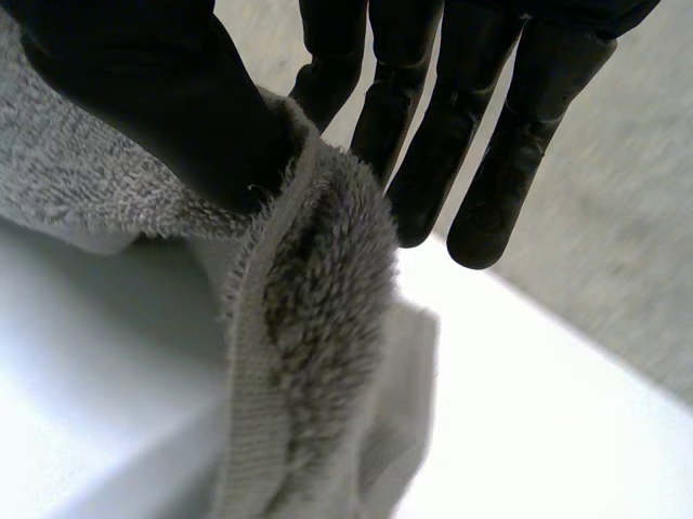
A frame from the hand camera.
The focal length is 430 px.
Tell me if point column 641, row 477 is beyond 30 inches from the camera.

no

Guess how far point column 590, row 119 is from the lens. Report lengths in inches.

21.8 inches

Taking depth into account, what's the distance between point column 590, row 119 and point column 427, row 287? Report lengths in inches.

12.3 inches

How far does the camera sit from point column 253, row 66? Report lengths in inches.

30.3 inches

